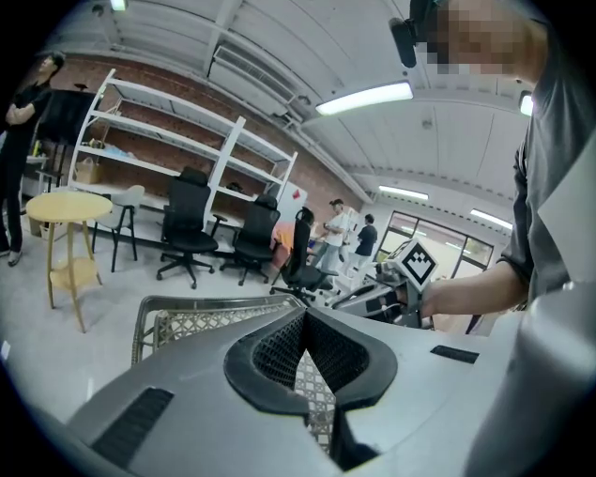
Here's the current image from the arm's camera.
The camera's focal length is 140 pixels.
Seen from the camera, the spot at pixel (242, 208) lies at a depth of 255 centimetres.
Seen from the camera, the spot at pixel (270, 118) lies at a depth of 210 centimetres.
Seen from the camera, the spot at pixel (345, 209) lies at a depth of 423 centimetres.
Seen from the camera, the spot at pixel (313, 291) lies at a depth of 146 centimetres.
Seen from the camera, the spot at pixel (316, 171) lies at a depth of 330 centimetres.
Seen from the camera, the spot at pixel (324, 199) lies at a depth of 376 centimetres.
